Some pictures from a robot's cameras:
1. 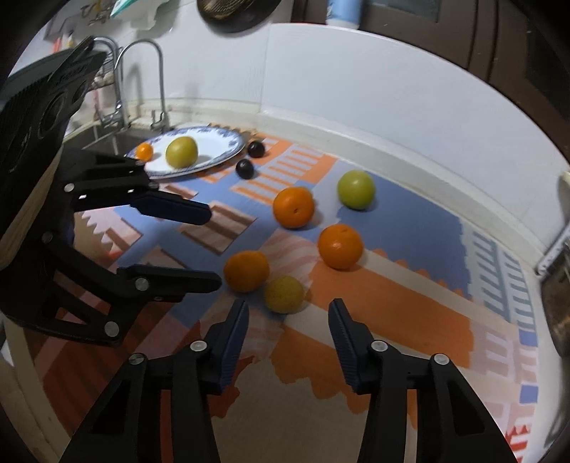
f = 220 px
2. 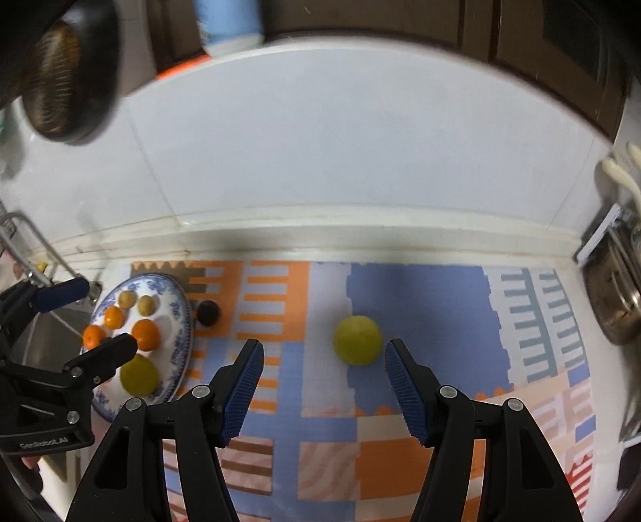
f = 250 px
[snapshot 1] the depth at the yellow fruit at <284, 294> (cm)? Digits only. 14.6
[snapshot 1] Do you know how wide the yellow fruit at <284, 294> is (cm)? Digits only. 3.1
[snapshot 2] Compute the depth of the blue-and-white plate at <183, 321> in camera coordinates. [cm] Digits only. 25.5
